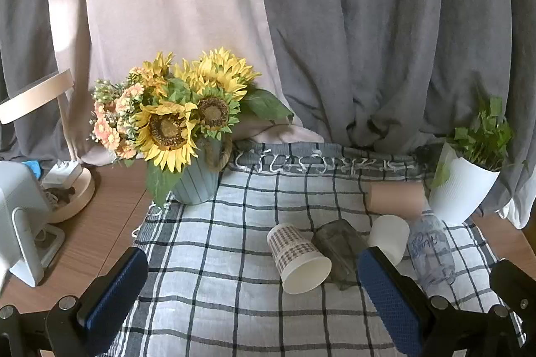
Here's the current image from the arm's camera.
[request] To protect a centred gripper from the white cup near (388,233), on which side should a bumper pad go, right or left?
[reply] right
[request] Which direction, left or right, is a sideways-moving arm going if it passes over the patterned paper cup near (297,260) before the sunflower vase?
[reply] left
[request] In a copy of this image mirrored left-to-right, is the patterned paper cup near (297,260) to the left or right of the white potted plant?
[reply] right
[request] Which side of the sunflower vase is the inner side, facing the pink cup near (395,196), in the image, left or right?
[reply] right
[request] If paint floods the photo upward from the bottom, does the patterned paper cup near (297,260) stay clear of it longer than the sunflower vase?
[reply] no
